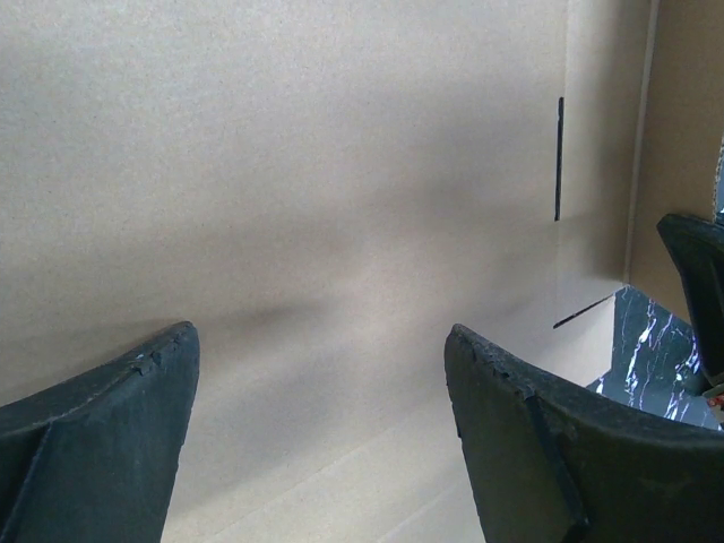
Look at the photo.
Taking depth into account, what's the distance between the point at (313, 129) and the point at (438, 123)?
5.5 cm
Camera-to-point at (313, 129) range?
15.5 cm
Is the separation between the point at (438, 123) and the camera under 40 cm?
yes
The point at (3, 308) is less than 5 cm from camera, true?
no
Work out how far the point at (438, 411) is from the camera's viewpoint.
23.2 cm
What's nearer the camera in this picture, the point at (368, 346) or the point at (117, 465)?
the point at (117, 465)
